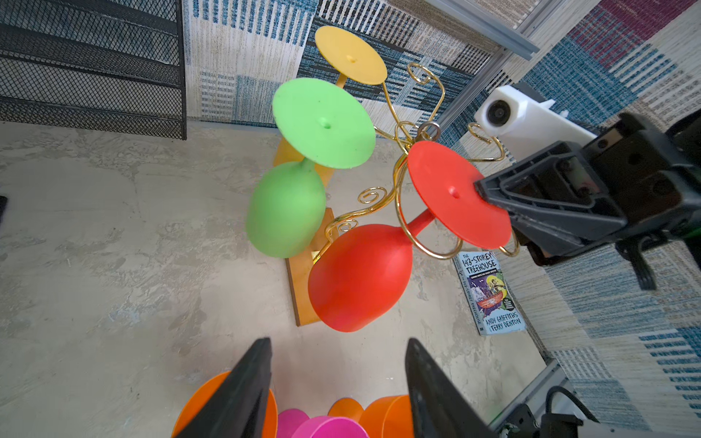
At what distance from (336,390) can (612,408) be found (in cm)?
68.9

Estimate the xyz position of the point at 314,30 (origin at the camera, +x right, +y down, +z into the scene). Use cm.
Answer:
(-4.4, -34.9, 50.5)

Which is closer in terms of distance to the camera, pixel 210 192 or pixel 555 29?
pixel 210 192

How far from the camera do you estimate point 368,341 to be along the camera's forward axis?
0.47 metres

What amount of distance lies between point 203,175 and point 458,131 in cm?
80.2

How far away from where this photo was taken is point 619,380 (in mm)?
565

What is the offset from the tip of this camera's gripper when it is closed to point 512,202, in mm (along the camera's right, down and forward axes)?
(114, -57, 63)

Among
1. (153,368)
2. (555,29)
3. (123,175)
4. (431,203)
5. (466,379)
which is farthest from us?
(555,29)

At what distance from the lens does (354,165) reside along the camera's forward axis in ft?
0.53

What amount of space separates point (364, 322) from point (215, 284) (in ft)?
0.94

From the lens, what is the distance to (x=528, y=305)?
2.324 ft

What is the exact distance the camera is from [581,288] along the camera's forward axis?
0.61 metres

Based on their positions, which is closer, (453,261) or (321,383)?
(321,383)

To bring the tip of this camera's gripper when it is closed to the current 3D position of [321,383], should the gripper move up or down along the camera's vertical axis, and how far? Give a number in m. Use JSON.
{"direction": "down", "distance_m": 0.210}

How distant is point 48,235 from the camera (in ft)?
1.13

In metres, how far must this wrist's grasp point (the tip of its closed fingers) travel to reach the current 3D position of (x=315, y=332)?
0.37

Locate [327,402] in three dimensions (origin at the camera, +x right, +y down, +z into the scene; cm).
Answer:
(-1.4, 28.3, 39.0)

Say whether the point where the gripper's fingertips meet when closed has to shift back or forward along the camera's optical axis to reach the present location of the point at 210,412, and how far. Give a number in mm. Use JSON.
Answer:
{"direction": "back", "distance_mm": 38}

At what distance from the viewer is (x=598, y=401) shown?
595mm

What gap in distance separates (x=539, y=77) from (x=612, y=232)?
705 millimetres

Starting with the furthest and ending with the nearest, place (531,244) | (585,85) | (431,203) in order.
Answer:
(585,85) → (531,244) → (431,203)

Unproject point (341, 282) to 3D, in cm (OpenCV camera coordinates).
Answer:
(0.5, 5.7, 21.2)

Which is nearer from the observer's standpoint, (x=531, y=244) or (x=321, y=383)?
(x=531, y=244)

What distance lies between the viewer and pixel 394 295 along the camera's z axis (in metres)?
0.21

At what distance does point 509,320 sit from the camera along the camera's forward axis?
2.018ft

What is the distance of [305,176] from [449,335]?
520 millimetres

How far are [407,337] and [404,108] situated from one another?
2.043 feet
